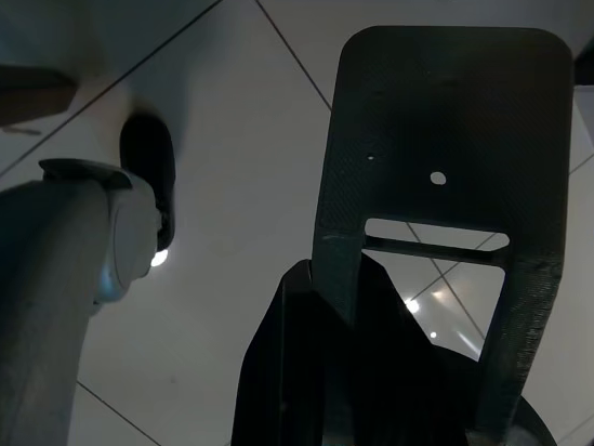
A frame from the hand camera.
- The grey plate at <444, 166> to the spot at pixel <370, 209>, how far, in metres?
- I'd say 0.015 metres.
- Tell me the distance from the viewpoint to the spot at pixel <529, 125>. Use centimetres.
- That's 7.3 centimetres.
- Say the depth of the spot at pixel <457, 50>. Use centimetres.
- That's 7.9 centimetres.
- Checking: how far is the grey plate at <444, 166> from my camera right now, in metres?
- 0.075 metres or so.
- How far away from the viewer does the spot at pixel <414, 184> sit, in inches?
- Depth: 2.9 inches.
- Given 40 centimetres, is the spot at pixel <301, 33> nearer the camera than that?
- No
